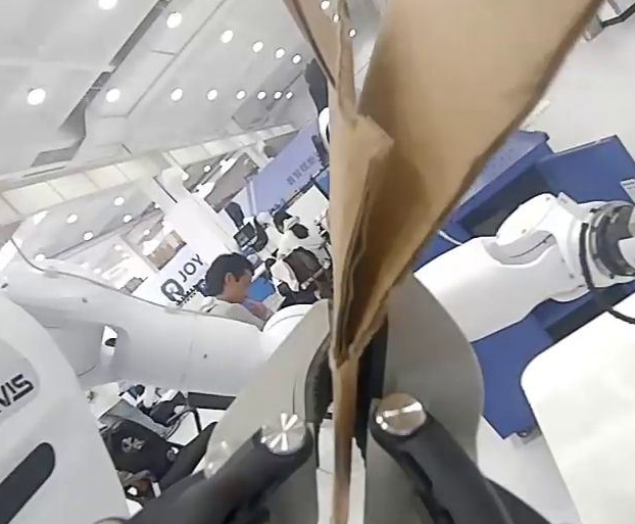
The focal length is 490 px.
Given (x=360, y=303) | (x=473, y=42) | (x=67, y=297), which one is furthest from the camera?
(x=67, y=297)

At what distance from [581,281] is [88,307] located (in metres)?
0.487

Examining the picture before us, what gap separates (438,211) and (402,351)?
1.59 inches

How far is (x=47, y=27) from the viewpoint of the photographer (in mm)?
4563

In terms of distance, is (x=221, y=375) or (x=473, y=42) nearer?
(x=473, y=42)

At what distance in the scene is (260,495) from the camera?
0.076 m

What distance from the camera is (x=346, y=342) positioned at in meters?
0.097

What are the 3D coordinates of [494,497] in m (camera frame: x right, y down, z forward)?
(0.028, 0.036, 0.071)

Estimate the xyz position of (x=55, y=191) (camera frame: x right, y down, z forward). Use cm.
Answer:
(-306.0, -82.3, 589.7)

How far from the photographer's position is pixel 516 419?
1554mm

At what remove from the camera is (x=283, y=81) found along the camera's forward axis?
6.482 m

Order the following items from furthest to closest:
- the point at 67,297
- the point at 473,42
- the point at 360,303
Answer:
1. the point at 67,297
2. the point at 360,303
3. the point at 473,42

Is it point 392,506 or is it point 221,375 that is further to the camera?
point 221,375

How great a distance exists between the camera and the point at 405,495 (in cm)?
8.2

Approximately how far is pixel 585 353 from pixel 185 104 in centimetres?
658.5

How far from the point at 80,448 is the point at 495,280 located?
0.403 metres

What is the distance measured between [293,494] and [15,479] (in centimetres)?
27.3

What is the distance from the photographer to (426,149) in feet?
0.251

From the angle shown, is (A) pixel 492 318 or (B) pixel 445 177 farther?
(A) pixel 492 318

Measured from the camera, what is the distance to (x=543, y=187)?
127.7 centimetres

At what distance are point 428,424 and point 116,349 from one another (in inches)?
18.38

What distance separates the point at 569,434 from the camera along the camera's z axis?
1.908 ft

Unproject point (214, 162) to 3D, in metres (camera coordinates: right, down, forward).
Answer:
(-1.210, -1.210, 6.273)
